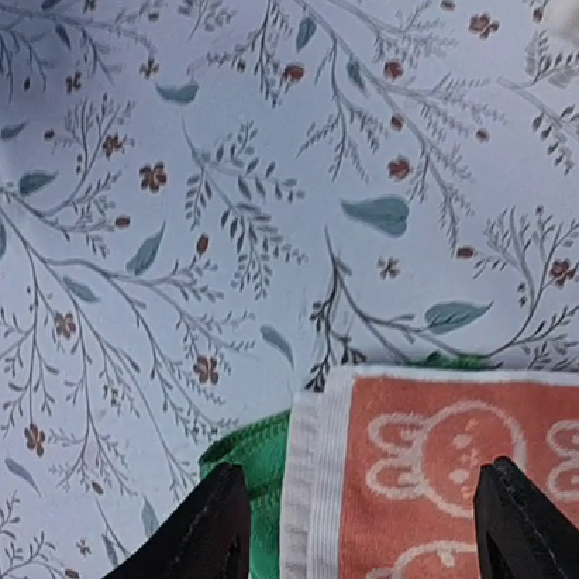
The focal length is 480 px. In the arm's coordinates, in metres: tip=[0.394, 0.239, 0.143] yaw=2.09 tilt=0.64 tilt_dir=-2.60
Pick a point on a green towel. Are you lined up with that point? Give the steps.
Green towel: at (258, 445)
Where the gripper would land if lowered straight down: (365, 409)
Offset right in the image ≈ -0.050 m
Offset up in the image ≈ -0.020 m
Image right, in the arm's axes = (cos(yaw), sin(yaw)) = (cos(2.09), sin(2.09)) = (-0.496, 0.868)
Image up, in the arm's axes = (-sin(yaw), cos(yaw)) = (-0.868, -0.496)
Move = offset right × image right + offset up × image up = -0.050 × (-0.496, 0.868) + (-0.020) × (-0.868, -0.496) = (0.042, -0.033) m
Goal = tip + move = (0.394, 0.239) + (0.042, -0.033) = (0.436, 0.206) m
Distance to move = √(0.042² + (-0.033)²) = 0.053 m
Lined up (within 0.02 m)? 0.053 ≥ 0.02, so no
